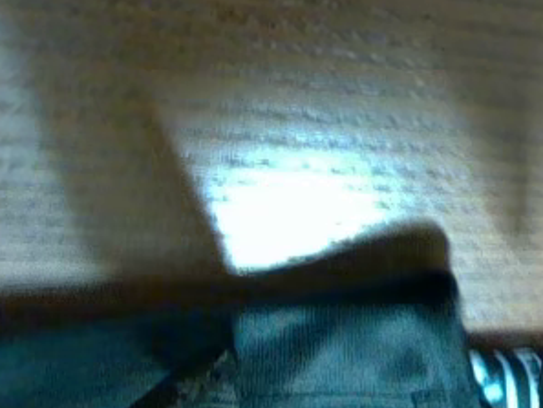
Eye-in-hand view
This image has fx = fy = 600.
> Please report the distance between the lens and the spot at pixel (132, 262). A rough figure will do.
0.10 m
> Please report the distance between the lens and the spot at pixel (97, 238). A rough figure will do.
0.10 m
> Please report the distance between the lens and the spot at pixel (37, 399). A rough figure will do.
0.11 m
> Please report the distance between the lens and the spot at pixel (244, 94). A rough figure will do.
0.09 m
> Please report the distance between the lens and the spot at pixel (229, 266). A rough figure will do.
0.10 m
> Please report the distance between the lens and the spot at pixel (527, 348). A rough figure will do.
0.12 m
